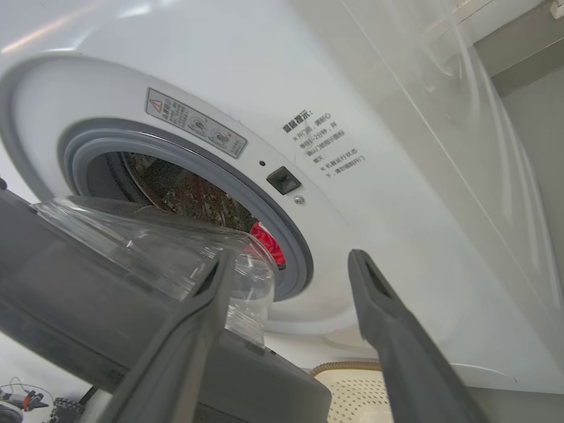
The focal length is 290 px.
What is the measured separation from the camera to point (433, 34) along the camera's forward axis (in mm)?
303

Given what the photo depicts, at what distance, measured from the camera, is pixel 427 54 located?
0.858ft

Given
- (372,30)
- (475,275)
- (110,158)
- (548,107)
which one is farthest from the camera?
(548,107)

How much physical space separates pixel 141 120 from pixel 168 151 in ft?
0.106

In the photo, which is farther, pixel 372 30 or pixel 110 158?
pixel 110 158

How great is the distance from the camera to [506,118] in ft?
1.649

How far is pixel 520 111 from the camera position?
76.6 cm

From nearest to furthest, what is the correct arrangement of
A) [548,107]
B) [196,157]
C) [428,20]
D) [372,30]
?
[372,30] < [196,157] < [428,20] < [548,107]

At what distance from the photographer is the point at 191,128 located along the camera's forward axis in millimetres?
238

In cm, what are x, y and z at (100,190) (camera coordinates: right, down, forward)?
(-26.0, -3.0, 41.3)

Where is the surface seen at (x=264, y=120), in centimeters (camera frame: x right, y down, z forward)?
(-1.1, -5.6, 18.4)

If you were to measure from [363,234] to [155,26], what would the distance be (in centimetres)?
19.4

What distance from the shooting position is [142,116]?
0.246m

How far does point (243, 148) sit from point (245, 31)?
0.096 metres

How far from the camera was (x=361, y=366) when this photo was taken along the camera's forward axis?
0.460 meters

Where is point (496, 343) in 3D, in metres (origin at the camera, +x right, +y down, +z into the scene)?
(0.231, 0.142, 0.292)

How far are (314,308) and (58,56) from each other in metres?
0.397

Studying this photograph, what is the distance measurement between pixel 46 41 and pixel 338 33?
0.637ft

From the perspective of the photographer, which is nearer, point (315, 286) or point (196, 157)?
point (196, 157)

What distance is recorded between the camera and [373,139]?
0.169 metres

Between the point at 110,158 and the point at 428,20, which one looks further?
the point at 110,158

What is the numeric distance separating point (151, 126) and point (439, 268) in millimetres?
272

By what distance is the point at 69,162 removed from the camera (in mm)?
343
